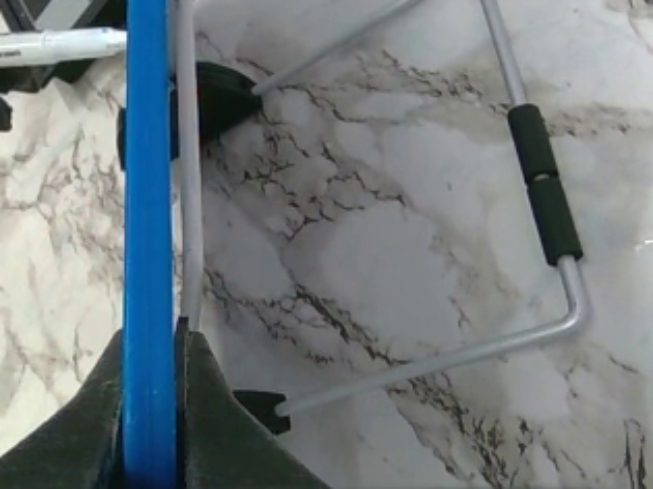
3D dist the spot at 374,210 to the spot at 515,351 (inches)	3.0
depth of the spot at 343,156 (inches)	12.7
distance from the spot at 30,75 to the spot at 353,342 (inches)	5.7
